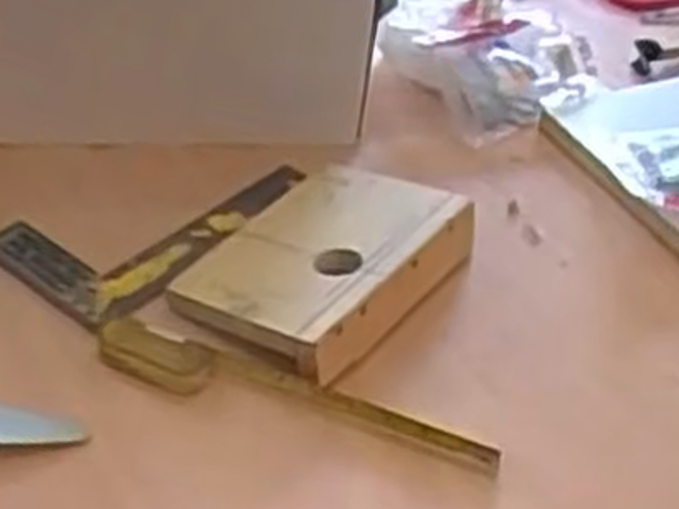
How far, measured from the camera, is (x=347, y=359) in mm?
839

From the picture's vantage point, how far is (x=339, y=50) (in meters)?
0.98

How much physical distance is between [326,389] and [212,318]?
0.10 m

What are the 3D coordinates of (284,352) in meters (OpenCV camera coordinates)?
(-0.037, 0.066, 0.816)

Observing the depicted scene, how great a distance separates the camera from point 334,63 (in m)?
0.98

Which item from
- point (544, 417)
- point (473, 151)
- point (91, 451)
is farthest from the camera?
point (473, 151)

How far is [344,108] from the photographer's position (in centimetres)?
102.3

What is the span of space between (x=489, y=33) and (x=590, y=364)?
391 mm

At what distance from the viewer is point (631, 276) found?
949 millimetres

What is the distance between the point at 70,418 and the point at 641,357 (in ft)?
1.33

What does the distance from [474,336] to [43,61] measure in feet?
1.35

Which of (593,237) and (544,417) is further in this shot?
(593,237)

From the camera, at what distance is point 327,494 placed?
2.447 feet

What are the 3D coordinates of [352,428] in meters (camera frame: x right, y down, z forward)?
(0.008, 0.114, 0.800)

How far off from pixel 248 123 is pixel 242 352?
0.846 feet

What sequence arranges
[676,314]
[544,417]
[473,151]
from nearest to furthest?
[544,417], [676,314], [473,151]

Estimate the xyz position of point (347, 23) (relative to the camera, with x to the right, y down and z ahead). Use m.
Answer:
(0.005, -0.181, 0.959)

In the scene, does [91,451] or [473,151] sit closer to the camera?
[91,451]

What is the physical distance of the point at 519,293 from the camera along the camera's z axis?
37.32 inches

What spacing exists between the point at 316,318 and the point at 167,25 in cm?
28.6

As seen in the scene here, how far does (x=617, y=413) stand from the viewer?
0.84 m

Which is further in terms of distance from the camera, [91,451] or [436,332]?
[436,332]

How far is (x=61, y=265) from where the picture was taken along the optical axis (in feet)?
2.92
